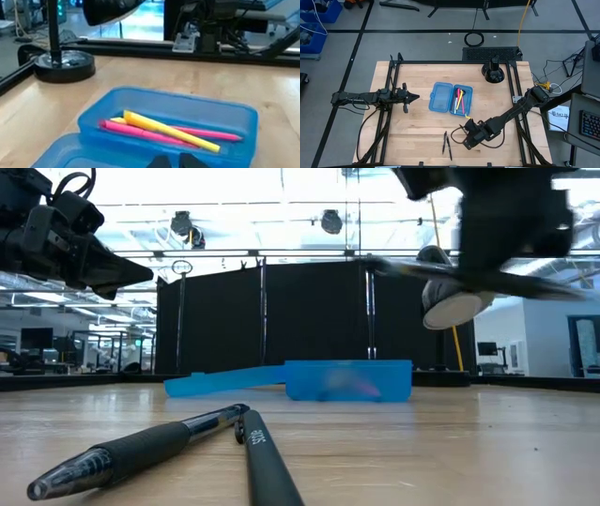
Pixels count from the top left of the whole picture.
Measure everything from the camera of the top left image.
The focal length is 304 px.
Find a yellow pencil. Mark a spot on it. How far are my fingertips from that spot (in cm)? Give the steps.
Where the fingertips would meet: pixel (170, 163), depth ≈ 11.0 cm
Yellow pencil: pixel (170, 131), depth ≈ 40.3 cm
Forward = object depth - fingertip depth = 40.3 - 11.0 = 29.3 cm
Right of the fingertips ≈ 2.7 cm
Down from the fingertips ≈ 0.8 cm
Straight-line distance = √(forward² + right² + down²) = √(29.3² + 2.7² + 0.8²) = 29.4 cm
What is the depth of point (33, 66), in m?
0.658
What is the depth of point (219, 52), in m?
0.758
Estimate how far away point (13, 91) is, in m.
0.585
